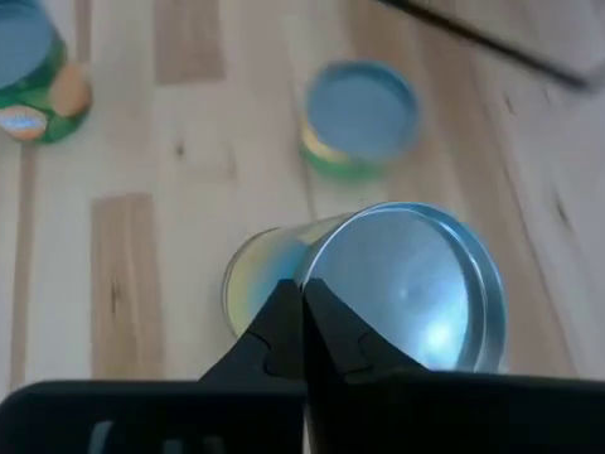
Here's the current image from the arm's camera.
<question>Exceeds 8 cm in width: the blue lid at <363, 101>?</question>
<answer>Nope</answer>
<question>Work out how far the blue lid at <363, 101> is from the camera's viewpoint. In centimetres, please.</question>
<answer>23.3 cm</answer>
